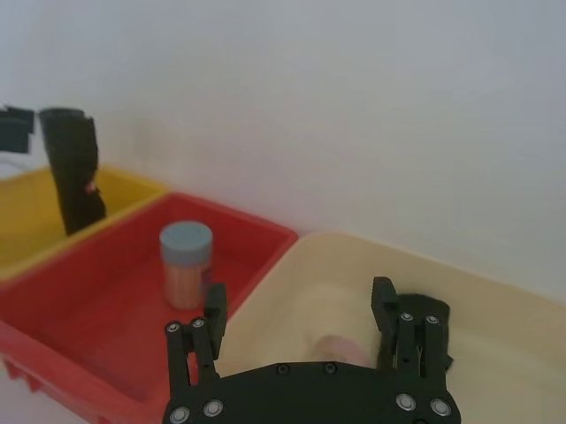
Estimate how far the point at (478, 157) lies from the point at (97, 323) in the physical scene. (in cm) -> 38.6cm
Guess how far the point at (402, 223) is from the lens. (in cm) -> 36.3cm
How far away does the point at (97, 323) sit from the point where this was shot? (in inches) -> 13.1in
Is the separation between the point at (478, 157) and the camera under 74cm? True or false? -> true
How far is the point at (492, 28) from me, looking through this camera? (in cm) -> 26.7cm
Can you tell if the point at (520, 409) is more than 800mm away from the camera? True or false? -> false
